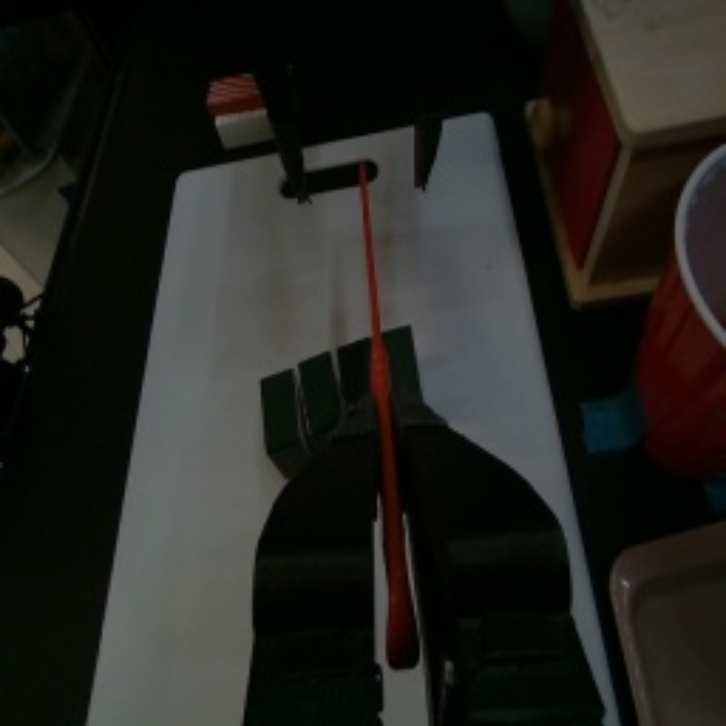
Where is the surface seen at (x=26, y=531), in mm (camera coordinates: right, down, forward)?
(-207, 77, 268)

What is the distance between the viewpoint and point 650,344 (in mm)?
204

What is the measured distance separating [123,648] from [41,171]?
0.75 metres

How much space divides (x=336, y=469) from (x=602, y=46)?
0.22m

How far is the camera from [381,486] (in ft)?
0.35

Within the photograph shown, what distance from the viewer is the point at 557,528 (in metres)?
0.07

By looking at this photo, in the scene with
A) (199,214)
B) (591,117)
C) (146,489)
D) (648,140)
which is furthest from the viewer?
(199,214)

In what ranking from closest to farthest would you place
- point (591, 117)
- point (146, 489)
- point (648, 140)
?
point (648, 140) < point (591, 117) < point (146, 489)

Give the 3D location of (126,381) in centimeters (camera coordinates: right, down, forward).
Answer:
(-16.3, 0.9, 29.9)

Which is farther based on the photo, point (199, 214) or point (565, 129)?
point (199, 214)

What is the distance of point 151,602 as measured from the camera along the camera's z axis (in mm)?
240

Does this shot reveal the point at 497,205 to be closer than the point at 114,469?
No

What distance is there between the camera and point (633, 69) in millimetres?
207

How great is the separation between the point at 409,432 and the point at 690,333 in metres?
0.13

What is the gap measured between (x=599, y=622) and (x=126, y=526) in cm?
25.7

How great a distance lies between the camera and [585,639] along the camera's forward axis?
203 mm

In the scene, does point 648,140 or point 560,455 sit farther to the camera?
point 560,455

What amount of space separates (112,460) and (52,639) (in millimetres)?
78

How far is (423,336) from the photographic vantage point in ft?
0.91

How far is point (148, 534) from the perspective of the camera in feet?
0.84

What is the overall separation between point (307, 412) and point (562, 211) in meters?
0.19

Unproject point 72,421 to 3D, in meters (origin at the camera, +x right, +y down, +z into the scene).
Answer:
(-0.196, 0.028, 0.294)

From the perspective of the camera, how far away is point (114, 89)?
1.430ft
